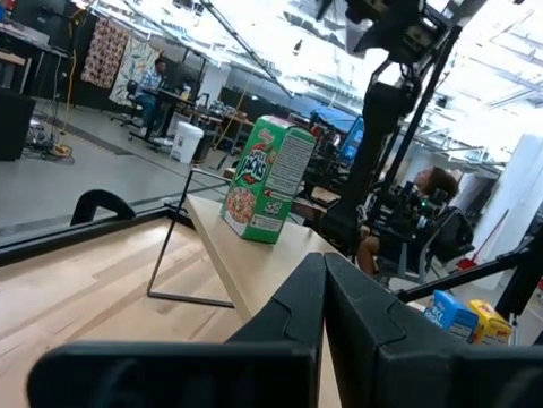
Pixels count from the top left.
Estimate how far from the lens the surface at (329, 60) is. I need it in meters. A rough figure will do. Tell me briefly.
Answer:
The range from the camera to the surface at (329, 60) is 5.12 m.
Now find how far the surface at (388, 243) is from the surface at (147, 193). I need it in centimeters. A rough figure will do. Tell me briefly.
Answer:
The 3D distance between the surface at (147, 193) and the surface at (388, 243) comes to 325 cm.
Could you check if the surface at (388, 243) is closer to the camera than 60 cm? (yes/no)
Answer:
no
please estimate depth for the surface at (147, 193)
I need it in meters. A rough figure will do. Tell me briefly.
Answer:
Measured from the camera, the surface at (147, 193) is 4.14 m away.
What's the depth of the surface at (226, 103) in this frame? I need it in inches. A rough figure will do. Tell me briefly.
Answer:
From where the picture was taken, the surface at (226, 103) is about 226 in away.
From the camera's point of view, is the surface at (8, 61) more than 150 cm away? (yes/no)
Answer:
yes
